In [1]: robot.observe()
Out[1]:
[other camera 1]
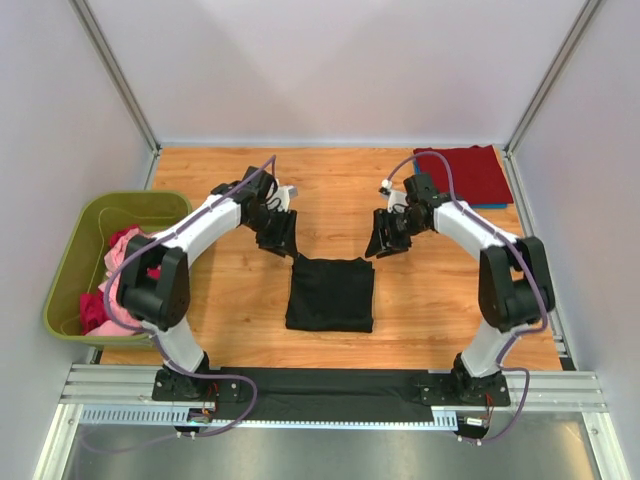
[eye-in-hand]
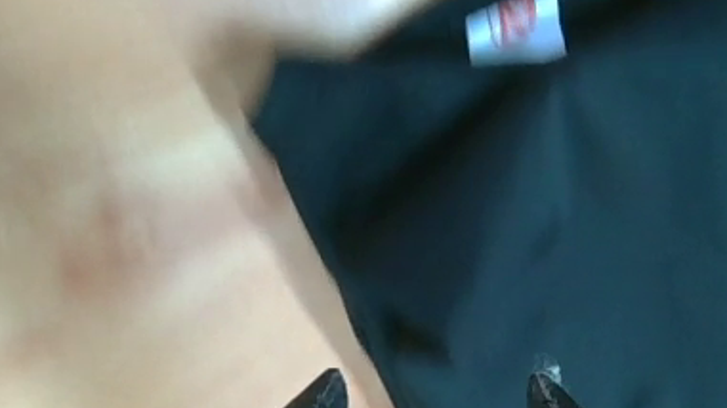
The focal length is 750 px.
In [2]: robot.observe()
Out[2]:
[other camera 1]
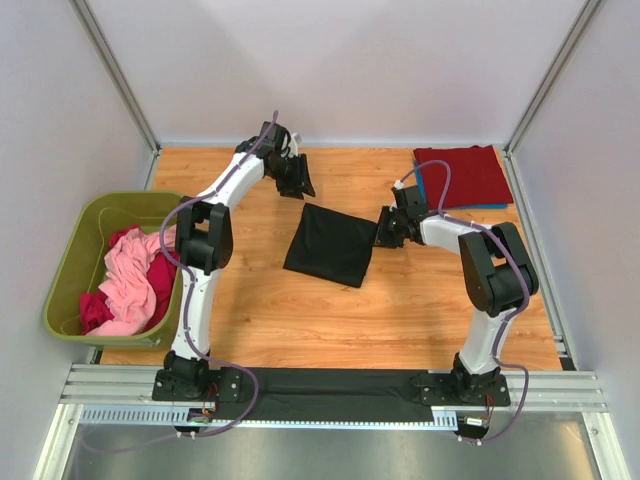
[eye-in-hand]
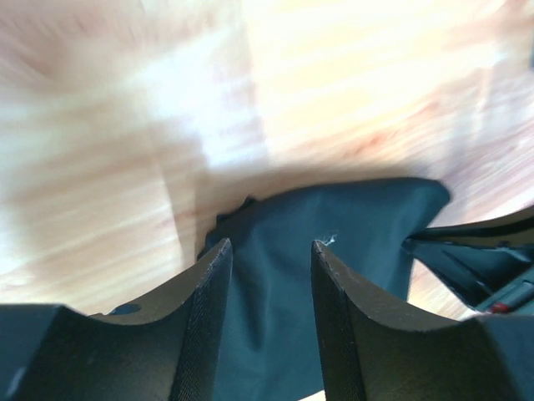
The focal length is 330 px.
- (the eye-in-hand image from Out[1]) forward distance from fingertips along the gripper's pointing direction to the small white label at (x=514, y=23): 11.6 cm
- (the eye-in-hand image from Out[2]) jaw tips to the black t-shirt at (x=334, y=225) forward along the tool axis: 5.9 cm
